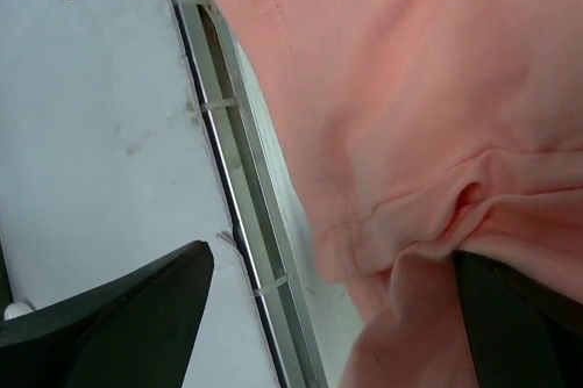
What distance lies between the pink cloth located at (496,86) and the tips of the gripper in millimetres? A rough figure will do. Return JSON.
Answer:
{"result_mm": 72}
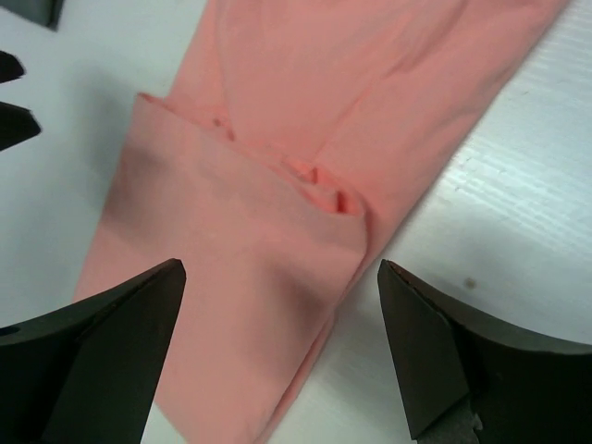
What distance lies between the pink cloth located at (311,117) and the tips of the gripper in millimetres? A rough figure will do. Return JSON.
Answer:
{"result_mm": 134}
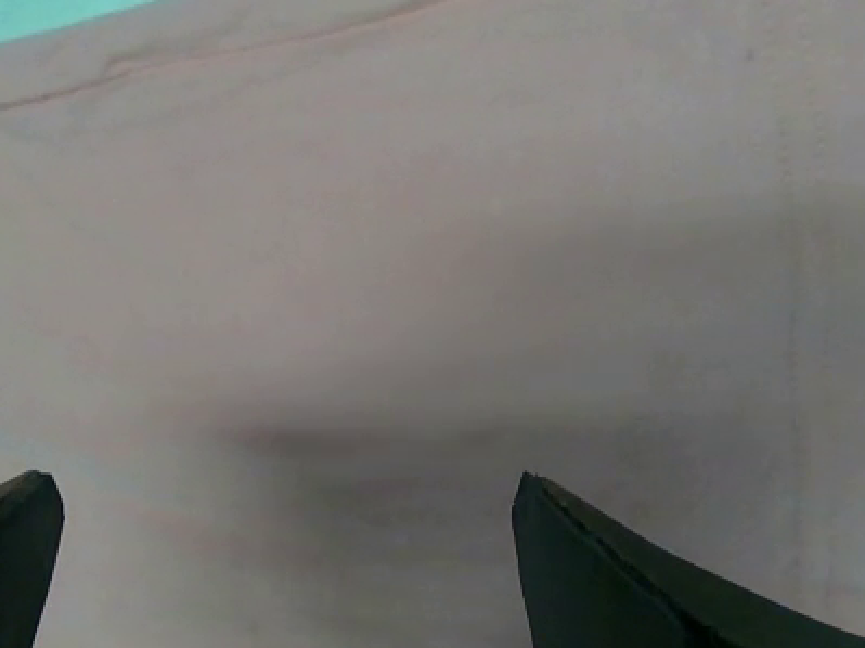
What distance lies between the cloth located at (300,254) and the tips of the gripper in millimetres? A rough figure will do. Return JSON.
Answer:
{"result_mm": 77}
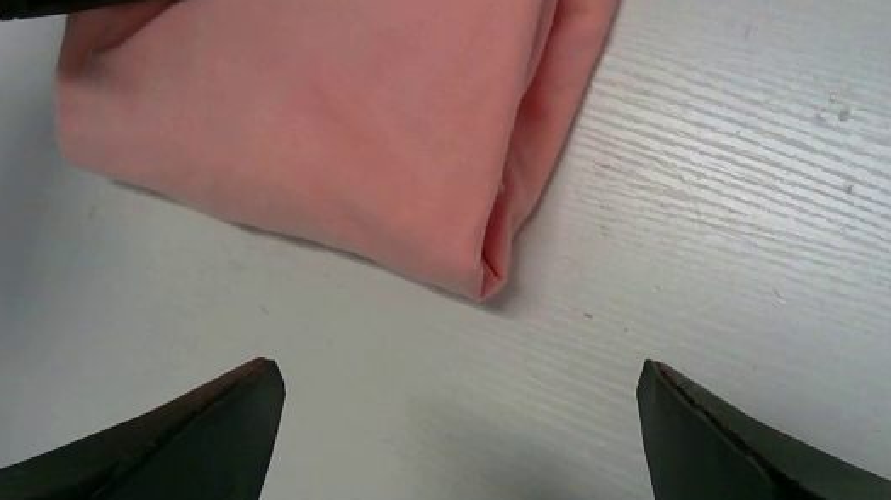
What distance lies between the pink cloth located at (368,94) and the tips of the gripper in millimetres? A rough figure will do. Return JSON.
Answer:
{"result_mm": 127}
